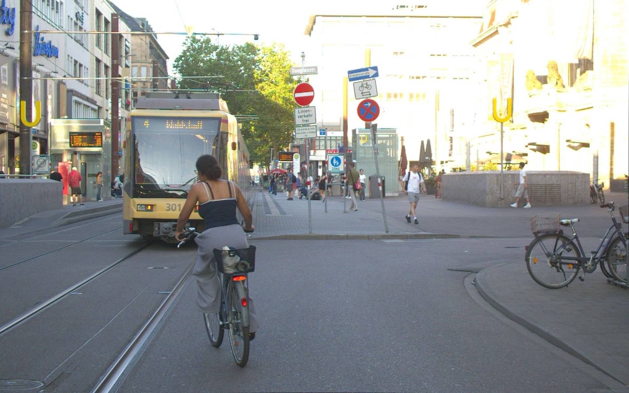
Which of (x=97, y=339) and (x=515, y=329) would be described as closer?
(x=97, y=339)

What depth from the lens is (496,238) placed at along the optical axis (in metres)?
28.7

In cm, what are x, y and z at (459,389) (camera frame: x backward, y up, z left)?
(-836, -146, -110)

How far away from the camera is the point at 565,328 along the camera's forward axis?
11.4 metres

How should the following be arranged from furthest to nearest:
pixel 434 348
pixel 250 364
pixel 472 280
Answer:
pixel 472 280 > pixel 434 348 > pixel 250 364

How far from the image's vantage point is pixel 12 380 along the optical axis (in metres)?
8.52

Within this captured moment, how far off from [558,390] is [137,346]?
13.0ft

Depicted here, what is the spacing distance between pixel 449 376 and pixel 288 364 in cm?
132

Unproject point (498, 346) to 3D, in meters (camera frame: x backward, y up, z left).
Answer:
(-10.42, -1.42, -1.72)

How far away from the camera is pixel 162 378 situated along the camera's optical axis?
8640mm

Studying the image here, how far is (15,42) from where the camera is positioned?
66458 mm

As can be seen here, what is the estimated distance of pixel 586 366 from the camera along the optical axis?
9.59 m

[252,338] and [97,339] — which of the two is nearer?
[252,338]

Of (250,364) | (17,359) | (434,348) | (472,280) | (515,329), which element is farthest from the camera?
(472,280)

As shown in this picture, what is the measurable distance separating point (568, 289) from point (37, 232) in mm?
19115

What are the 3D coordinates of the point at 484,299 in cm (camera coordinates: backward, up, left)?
(-1467, -139, -224)

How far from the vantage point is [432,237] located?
27.9 m

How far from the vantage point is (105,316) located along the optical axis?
40.9 ft

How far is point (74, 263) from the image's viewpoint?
19.9 metres

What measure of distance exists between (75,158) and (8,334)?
1730 inches

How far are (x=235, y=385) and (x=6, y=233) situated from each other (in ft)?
75.2

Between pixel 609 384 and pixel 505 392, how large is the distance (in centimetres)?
106

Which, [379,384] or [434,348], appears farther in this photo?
[434,348]
